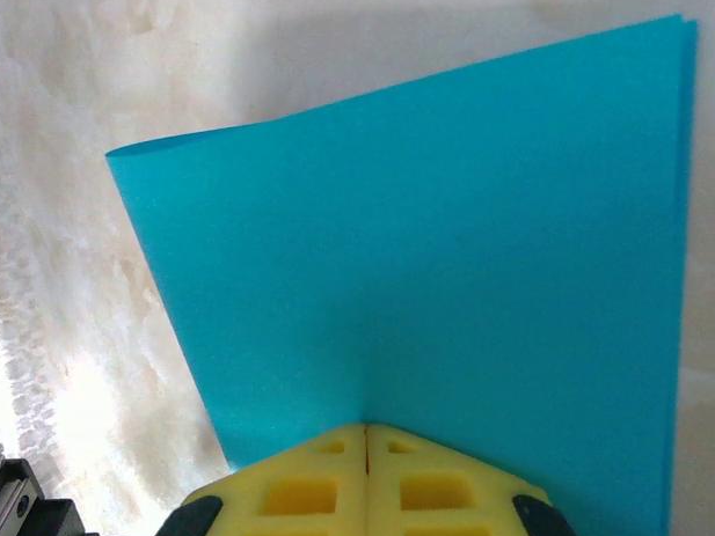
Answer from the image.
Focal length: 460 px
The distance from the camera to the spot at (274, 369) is 9.9 centimeters.
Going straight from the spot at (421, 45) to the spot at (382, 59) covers 0.7 centimeters.
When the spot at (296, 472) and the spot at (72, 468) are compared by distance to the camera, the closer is the spot at (296, 472).
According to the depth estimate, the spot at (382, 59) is 7.4 centimeters from the camera.
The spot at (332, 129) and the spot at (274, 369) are 5.3 centimeters apart.
